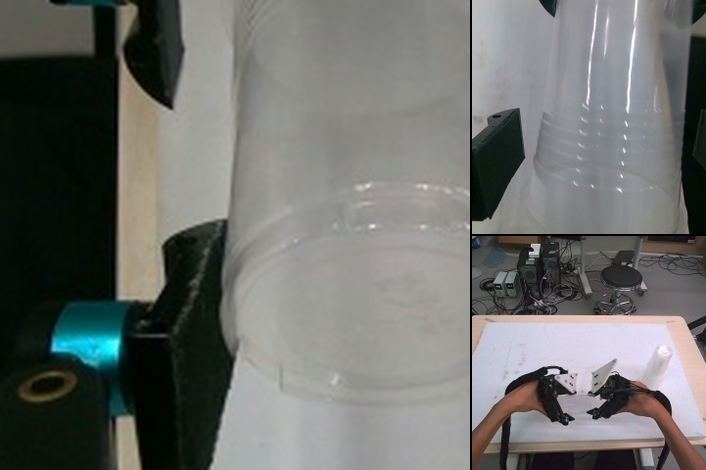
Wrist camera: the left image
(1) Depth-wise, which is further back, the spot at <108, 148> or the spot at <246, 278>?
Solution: The spot at <108, 148>
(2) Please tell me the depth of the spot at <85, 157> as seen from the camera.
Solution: 39.4 cm
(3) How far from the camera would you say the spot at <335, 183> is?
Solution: 8.4 cm
